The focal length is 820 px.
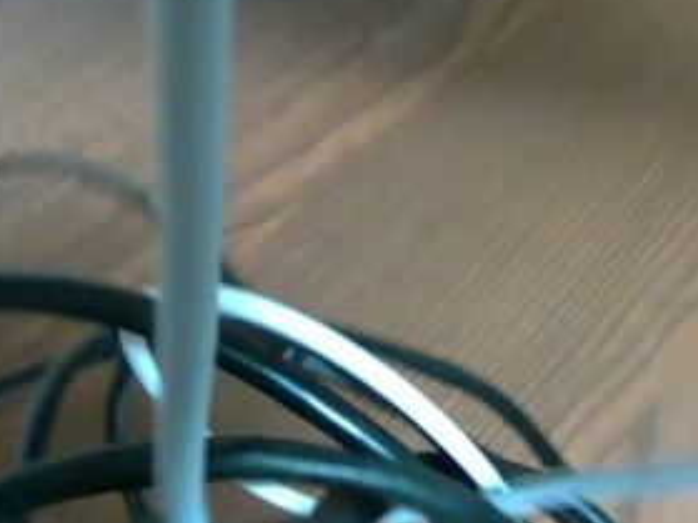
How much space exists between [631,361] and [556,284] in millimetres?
50

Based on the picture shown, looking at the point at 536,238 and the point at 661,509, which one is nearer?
the point at 661,509

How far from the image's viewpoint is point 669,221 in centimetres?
39.8

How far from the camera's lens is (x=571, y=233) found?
38.9 cm

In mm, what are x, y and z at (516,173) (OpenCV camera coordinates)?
(86, -44, 405)

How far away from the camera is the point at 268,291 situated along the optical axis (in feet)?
1.19

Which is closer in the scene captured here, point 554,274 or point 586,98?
point 554,274

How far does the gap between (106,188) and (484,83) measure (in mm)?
198

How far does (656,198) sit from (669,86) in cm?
8.3

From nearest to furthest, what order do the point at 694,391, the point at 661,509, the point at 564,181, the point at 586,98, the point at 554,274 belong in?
1. the point at 661,509
2. the point at 694,391
3. the point at 554,274
4. the point at 564,181
5. the point at 586,98

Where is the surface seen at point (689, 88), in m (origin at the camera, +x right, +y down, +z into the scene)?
(0.196, -0.100, 0.446)

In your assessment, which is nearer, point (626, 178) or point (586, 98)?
point (626, 178)

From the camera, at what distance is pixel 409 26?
1.483 ft

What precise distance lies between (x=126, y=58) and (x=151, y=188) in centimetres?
8.1

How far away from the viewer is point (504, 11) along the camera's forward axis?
464 millimetres

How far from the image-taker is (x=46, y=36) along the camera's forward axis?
1.399 ft

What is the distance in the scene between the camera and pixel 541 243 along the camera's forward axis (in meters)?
0.39

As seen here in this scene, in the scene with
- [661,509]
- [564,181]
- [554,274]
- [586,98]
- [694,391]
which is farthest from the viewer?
[586,98]

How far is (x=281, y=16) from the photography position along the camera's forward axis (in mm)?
447

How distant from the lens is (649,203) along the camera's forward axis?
0.40 metres

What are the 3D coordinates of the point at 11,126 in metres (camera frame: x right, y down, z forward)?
(-0.152, -0.062, 0.397)

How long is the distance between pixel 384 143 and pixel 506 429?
15.6 cm

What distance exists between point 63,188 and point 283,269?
0.341 feet
